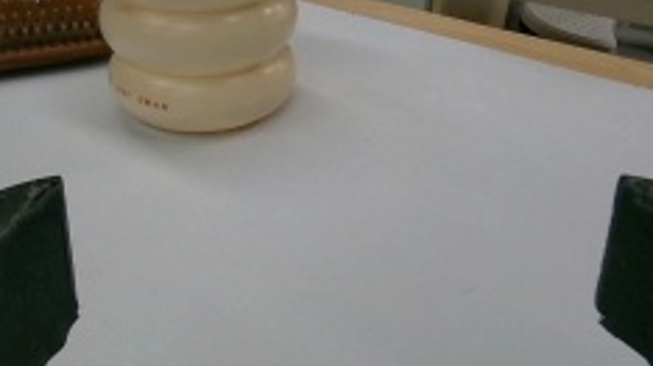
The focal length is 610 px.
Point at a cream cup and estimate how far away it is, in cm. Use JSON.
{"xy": [174, 101], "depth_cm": 29.8}
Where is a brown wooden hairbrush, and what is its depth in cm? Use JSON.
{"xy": [20, 23], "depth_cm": 37.4}
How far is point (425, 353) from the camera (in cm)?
19.8
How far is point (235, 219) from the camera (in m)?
0.26
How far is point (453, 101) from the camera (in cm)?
34.8
